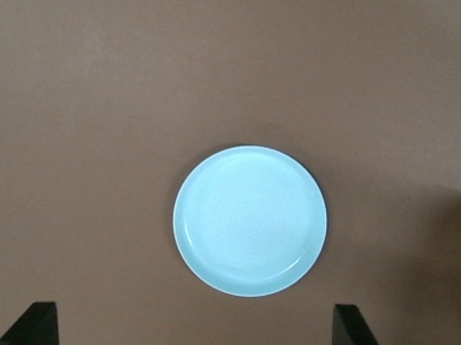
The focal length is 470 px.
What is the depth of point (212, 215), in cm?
57.9
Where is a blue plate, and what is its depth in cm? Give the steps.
Position in the image: (250, 212)
Edge pixels: (173, 221), (326, 221)
Apparent span = 326 - 173 = 153 px
True span ≈ 18.6 cm
Depth = focal length × true span / apparent span = 470 × 18.6 / 153 = 57.1 cm
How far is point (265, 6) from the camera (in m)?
0.566
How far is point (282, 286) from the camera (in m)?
0.574
